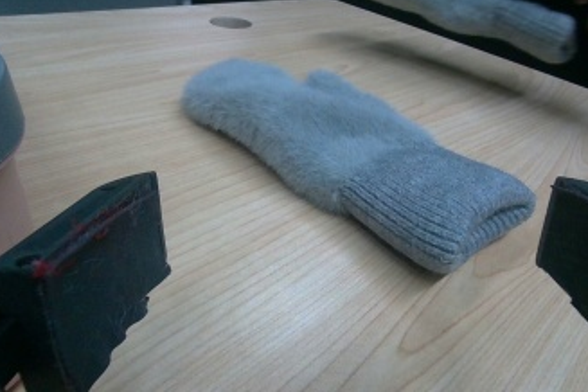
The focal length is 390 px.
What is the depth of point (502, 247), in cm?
20.0
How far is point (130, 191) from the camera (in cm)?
7.5
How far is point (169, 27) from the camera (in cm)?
42.8
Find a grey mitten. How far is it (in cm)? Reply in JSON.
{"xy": [349, 153], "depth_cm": 21.0}
